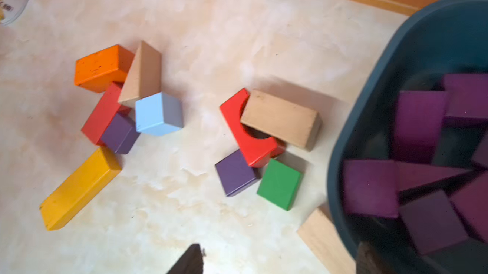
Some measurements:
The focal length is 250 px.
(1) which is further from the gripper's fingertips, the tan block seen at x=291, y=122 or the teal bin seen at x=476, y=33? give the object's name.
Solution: teal bin
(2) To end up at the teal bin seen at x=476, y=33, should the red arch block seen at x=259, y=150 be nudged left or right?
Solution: right
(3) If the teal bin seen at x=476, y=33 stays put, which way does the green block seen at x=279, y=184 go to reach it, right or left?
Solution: right
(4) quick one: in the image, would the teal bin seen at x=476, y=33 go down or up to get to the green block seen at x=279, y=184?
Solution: down
